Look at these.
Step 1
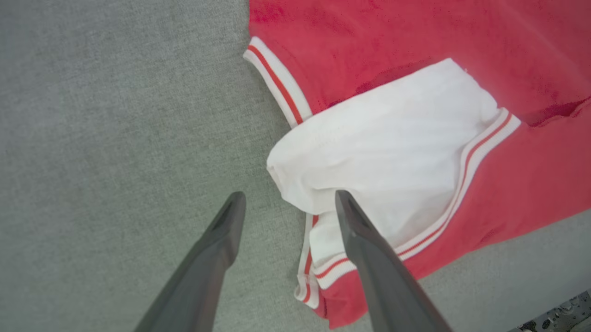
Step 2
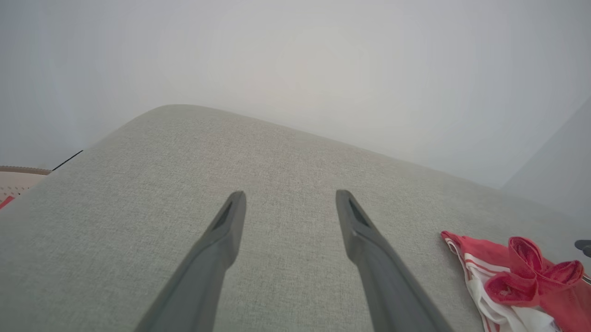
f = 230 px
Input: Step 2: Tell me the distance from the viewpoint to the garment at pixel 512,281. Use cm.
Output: Approx. 21.6 centimeters.
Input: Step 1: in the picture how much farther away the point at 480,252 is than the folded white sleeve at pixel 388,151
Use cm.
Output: Approx. 2.3 centimeters.
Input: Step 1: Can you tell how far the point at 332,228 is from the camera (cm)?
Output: Approx. 15.7 centimeters.
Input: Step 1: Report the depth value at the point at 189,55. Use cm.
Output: Approx. 14.7 centimeters.
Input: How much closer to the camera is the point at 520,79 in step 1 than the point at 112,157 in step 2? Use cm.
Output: 10.6 centimeters.
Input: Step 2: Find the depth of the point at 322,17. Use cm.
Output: Approx. 47.3 centimeters.
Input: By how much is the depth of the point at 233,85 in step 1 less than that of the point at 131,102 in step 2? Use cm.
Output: 44.8 centimeters.
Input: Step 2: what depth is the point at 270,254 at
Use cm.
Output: Approx. 21.4 centimeters.
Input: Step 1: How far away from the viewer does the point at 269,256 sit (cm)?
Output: Approx. 16.0 centimeters.
